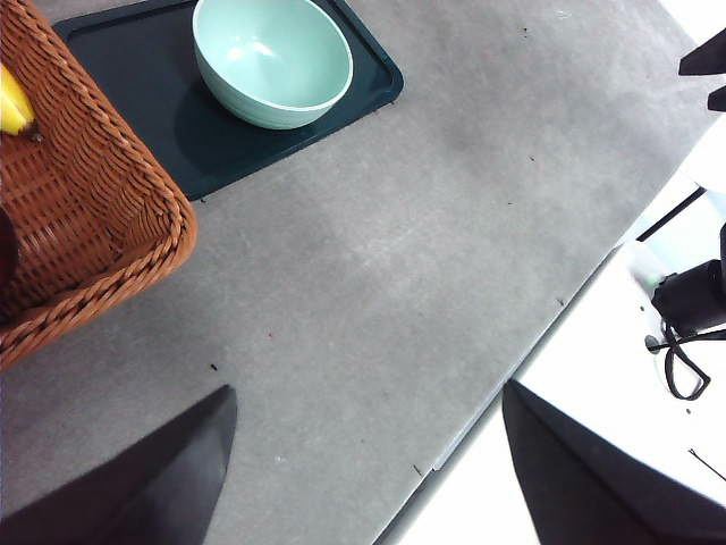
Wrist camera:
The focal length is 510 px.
- For the basket @ (104, 224) to end up at the bowl @ (273, 57), does it shift right or left?
- Right
- Could you check if the bowl @ (273, 57) is to the left or right of the banana in this image?
- Right
- Moving 50cm along the pointing direction, do the gripper's fingertips undershoot the banana? Yes or no?
- No
- To place the basket @ (104, 224) at the banana, would a person move it down or up in the picture?
- Up
- If we drive the gripper forward 80cm, do the fingertips stop short of the point where they'd be even with the bowl @ (273, 57)? Yes or no?
- No
